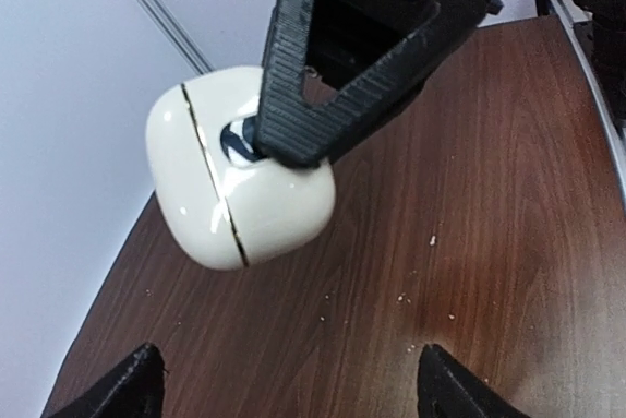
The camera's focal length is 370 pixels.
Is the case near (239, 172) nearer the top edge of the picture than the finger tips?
Yes.
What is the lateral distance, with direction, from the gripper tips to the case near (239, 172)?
About 1.2 centimeters left, I think.
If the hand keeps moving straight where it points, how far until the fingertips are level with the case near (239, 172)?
Estimated 1.3 centimeters.
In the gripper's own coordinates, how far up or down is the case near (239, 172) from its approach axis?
Jog 5.3 centimeters up.
